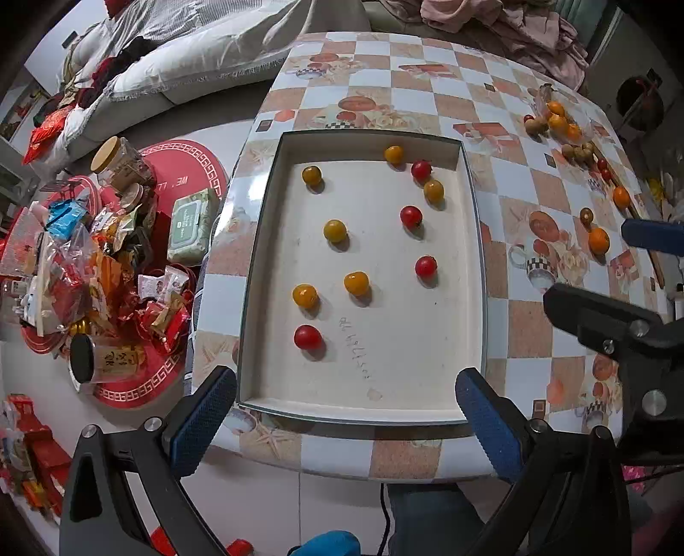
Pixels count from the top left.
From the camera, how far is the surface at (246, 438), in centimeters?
22.1 centimeters

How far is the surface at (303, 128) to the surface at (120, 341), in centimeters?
56.3 centimeters

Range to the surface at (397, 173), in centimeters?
27.2 centimeters

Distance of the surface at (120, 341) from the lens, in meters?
0.418 meters

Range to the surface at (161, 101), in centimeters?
84.2 centimeters

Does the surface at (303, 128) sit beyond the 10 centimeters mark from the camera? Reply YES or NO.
YES

